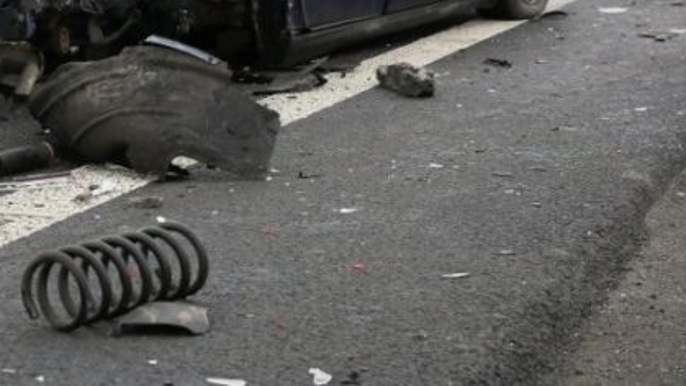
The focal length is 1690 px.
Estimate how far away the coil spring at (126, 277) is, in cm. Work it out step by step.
Edge pixels: (21, 300), (208, 252)
Actual size ≈ 40.0 cm
Size in pixels = √((208 − 21)² + (300 − 252)²) = 193 px
Distance = focal length × actual size / size in pixels = 1690 × 40.0 / 193 = 350.3 cm
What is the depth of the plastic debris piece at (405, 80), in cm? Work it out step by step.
Edge pixels: (377, 80), (435, 80)
Actual size ≈ 21.4 cm
Size in pixels = 435 − 377 = 58 px
Distance = focal length × actual size / size in pixels = 1690 × 21.4 / 58 = 623.6 cm
